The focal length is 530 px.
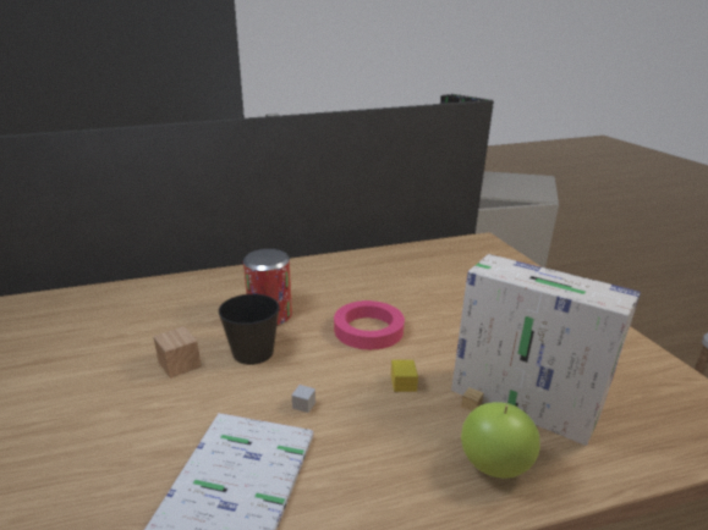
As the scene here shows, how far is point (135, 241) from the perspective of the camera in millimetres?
1048

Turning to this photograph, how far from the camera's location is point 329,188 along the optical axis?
3.744 ft

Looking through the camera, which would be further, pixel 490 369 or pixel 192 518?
pixel 490 369

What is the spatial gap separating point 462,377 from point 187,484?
0.367 meters

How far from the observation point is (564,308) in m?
0.591

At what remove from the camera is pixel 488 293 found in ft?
2.090

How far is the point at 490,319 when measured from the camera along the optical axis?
64.7cm

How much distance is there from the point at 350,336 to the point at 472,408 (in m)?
0.212

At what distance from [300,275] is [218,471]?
50.9 cm

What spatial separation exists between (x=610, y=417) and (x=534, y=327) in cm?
17.9

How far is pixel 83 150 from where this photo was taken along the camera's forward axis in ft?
3.119

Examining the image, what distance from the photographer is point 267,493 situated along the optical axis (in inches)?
21.29

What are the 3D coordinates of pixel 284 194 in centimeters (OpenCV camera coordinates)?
(-14.6, -14.6, 111.3)

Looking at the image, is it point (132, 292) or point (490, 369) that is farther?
point (132, 292)

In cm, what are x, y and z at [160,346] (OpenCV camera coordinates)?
(-27.0, 11.3, 71.8)

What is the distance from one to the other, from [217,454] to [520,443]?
1.089 ft

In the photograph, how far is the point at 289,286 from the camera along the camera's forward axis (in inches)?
33.42

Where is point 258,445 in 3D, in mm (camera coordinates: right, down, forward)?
(-112, 212, 604)

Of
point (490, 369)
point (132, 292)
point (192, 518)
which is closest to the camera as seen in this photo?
point (192, 518)

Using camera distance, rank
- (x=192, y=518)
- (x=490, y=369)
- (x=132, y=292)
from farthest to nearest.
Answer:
(x=132, y=292) > (x=490, y=369) > (x=192, y=518)

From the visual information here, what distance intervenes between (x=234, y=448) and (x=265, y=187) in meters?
0.622

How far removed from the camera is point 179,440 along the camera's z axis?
2.033ft
